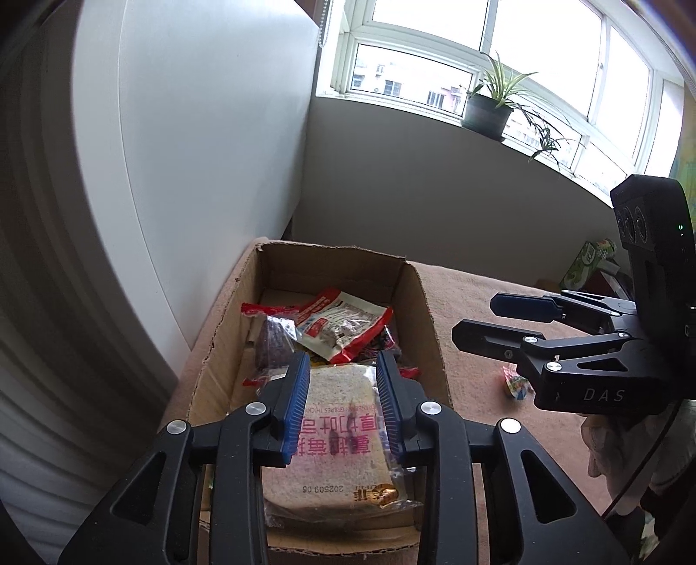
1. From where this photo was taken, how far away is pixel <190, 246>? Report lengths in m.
0.219 m.
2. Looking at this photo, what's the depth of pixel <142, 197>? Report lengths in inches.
5.3 in.
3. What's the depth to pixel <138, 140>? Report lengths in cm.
11.1 cm.
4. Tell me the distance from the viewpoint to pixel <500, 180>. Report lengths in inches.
25.9 in.
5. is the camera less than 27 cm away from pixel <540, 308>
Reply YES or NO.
YES.
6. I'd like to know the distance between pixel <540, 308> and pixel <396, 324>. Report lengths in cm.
15.6 cm.
